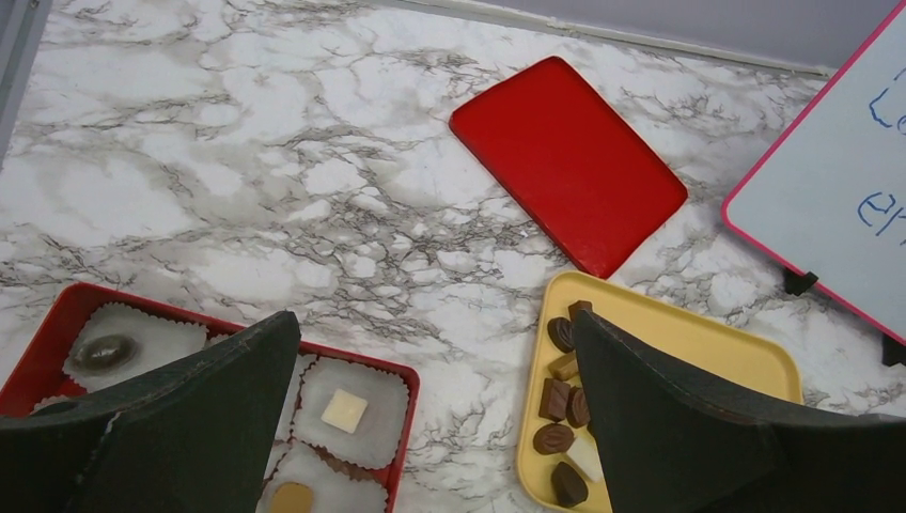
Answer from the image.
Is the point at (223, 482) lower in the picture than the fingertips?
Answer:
Yes.
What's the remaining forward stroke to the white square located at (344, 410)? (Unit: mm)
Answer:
Around 61 millimetres forward.
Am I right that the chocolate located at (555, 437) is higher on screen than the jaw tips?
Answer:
No.
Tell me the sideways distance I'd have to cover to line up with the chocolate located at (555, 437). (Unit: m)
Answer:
My estimate is 0.092 metres to the right.
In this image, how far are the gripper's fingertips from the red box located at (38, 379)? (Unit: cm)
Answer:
About 31.8 centimetres.
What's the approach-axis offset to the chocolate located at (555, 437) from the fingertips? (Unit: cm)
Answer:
Around 5.8 centimetres forward.
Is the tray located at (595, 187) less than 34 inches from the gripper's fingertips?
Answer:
Yes
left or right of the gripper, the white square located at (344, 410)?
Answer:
Left.
